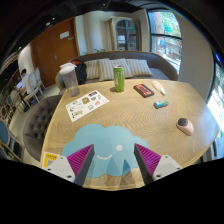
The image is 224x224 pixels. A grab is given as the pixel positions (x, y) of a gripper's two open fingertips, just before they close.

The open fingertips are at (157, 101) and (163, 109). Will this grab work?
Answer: Yes

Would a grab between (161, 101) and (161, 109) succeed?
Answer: Yes

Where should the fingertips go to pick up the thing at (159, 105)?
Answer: [[155, 101], [165, 110]]

